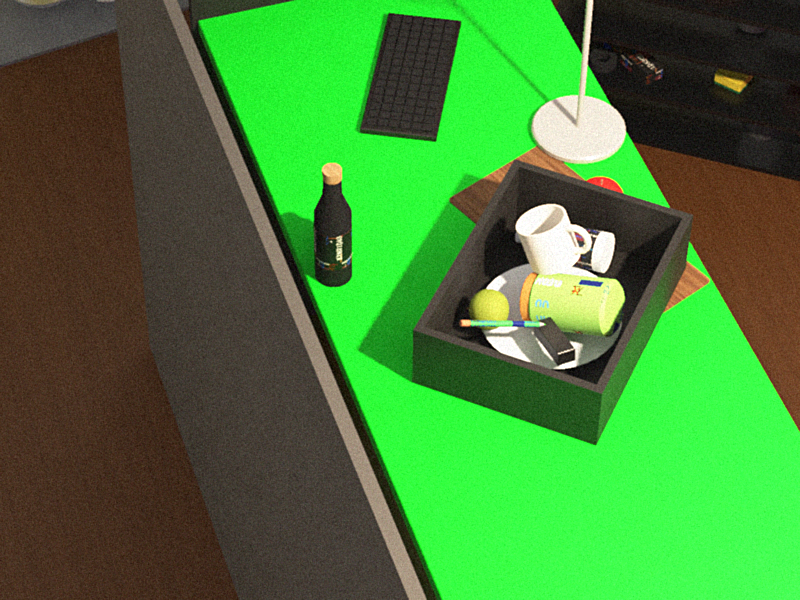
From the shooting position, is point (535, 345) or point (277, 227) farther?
point (277, 227)

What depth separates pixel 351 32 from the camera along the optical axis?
4.191 meters

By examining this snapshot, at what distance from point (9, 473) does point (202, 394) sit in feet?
1.849

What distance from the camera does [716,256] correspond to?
4.990 meters

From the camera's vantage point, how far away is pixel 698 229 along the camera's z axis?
16.545ft

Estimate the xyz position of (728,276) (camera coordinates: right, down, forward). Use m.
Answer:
(0.680, -0.049, 4.952)

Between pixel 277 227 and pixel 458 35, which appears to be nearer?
pixel 458 35

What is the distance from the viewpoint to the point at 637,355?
11.977 ft

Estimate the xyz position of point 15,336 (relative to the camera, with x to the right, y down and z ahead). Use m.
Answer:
(-0.775, 0.074, 4.822)

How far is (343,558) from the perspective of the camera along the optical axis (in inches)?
127.95

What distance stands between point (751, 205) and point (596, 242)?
4.695 ft

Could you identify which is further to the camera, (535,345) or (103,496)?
(103,496)

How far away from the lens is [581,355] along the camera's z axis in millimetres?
3663

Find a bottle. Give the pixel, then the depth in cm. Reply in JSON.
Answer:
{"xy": [332, 231], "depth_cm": 368.6}

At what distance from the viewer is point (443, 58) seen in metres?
4.122

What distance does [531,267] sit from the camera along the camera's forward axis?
368.8 cm

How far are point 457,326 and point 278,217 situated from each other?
38.4cm

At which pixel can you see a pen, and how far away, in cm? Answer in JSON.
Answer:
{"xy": [500, 323], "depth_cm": 358.7}

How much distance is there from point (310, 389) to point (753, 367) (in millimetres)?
819
